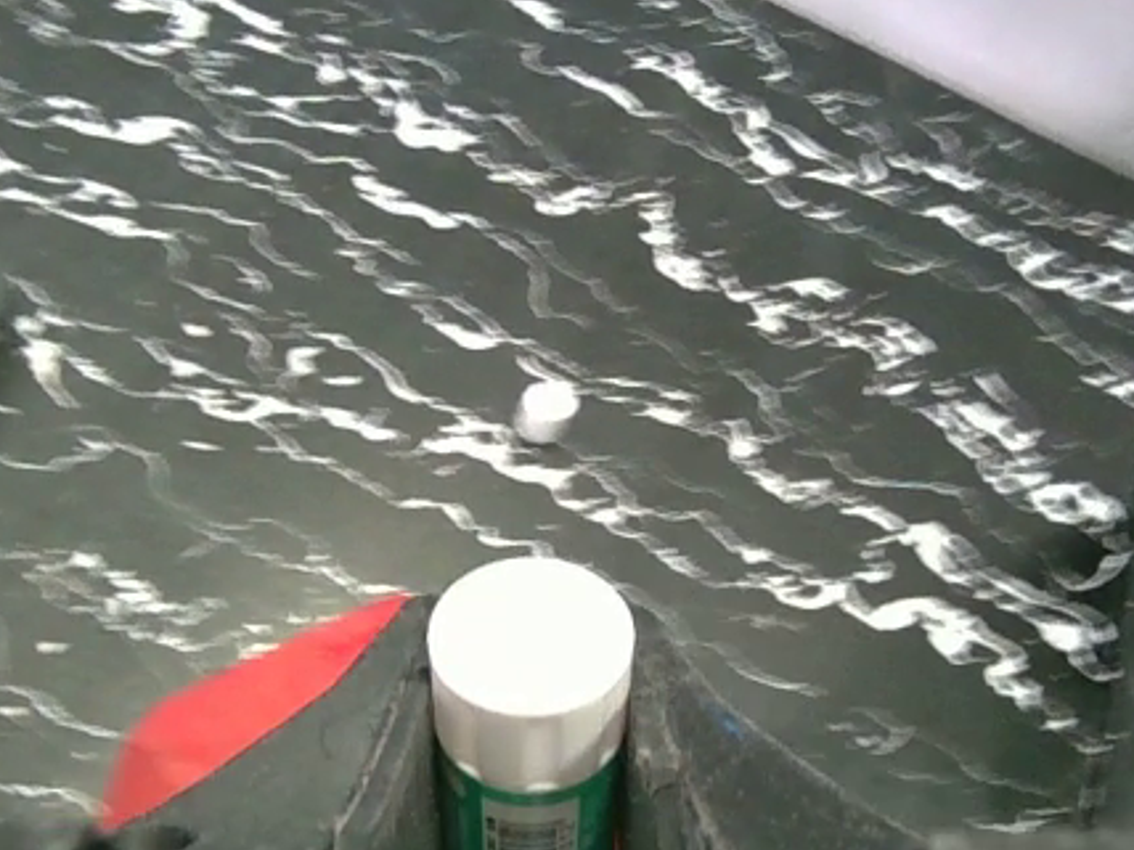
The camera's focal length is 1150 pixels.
(1) Range to the small white cap @ (525,620)? Answer in m.
Solution: 0.108 m.
(2) To pick up the small white cap @ (525,620), how wide is it across? Answer in m.
Solution: 0.018 m.
